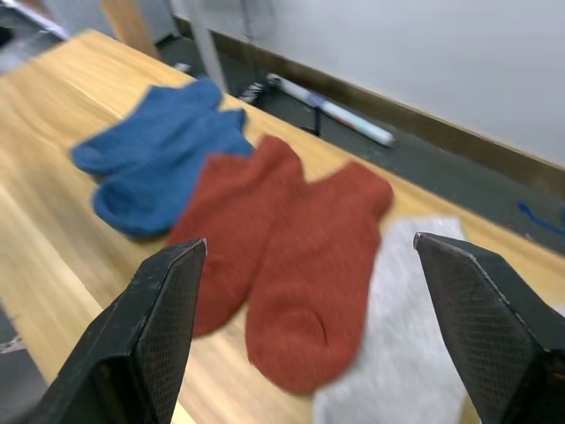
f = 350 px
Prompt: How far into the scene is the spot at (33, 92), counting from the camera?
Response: Approximately 46 cm

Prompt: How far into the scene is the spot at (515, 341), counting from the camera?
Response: Approximately 6 cm

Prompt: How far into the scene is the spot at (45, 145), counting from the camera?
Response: Approximately 39 cm

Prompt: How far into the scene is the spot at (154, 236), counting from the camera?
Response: Approximately 29 cm

